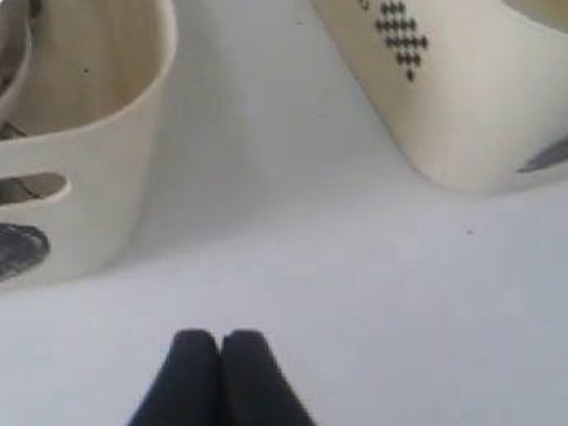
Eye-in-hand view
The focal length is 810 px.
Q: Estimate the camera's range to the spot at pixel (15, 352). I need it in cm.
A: 38.8 cm.
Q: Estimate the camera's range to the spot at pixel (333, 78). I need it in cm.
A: 51.7 cm.
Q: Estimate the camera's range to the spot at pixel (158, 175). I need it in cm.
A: 45.7 cm.
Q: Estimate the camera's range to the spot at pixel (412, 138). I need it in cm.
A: 46.2 cm.
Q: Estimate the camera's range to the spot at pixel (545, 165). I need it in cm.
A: 46.6 cm.
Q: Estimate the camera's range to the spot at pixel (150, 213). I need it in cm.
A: 44.3 cm.
